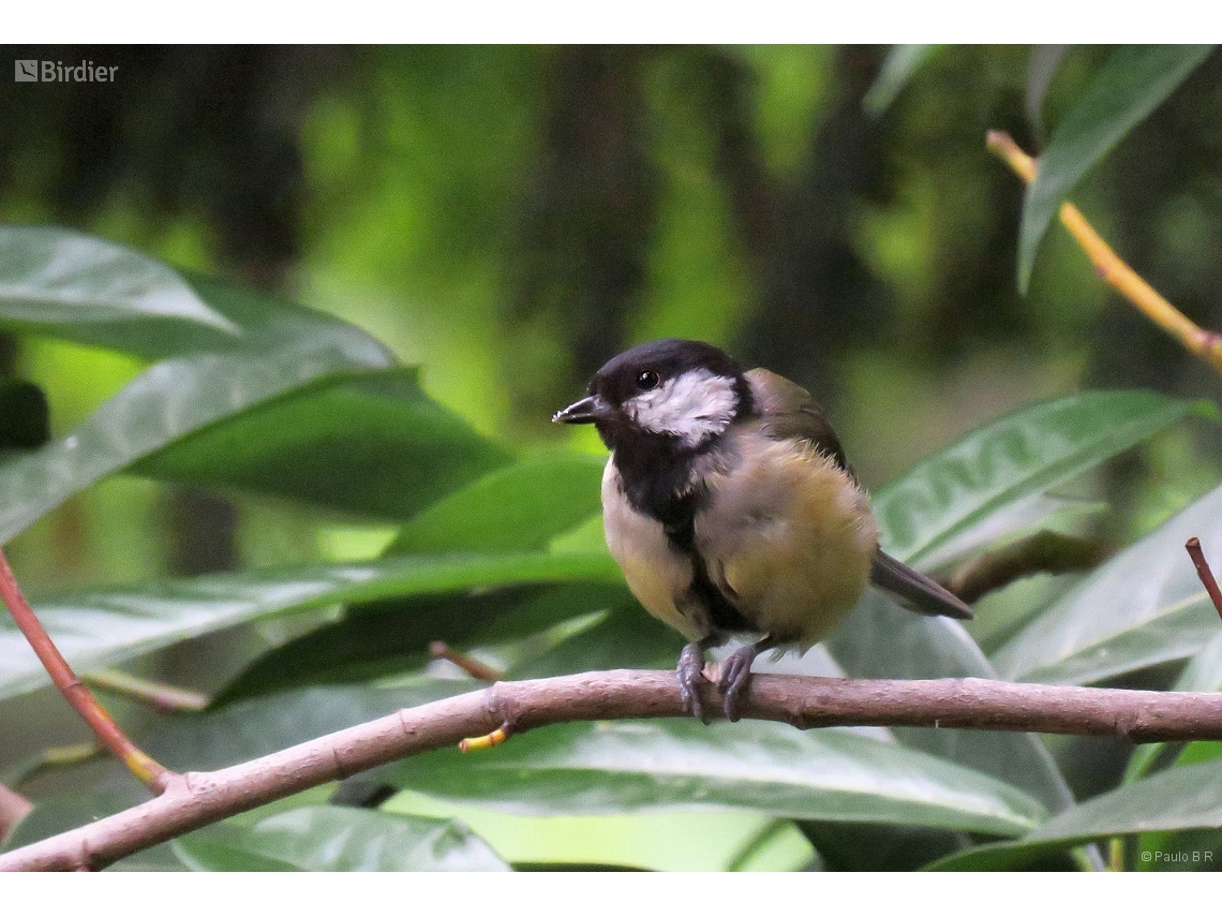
### Am I right that the bird seen at (735,507) is wider than 4 centimetres? Format: JSON
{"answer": true}

### What would the green leaf seen at (720,774) measure tip to tip? (Unit: centimetres) Format: JSON
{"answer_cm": 13.4}

